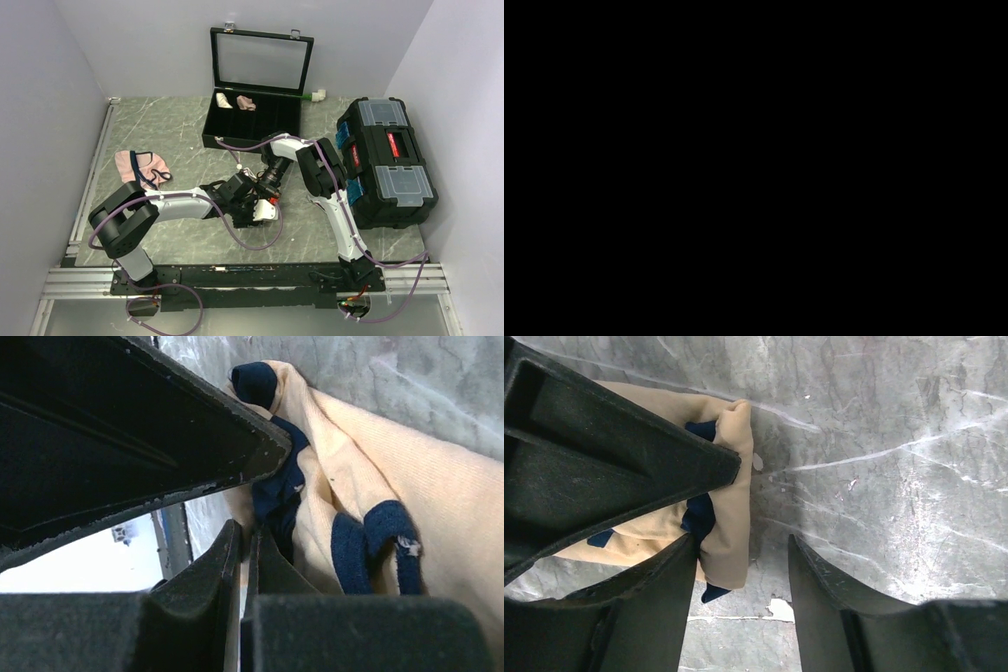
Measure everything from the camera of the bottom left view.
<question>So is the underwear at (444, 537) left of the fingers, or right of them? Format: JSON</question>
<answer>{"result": "right"}</answer>
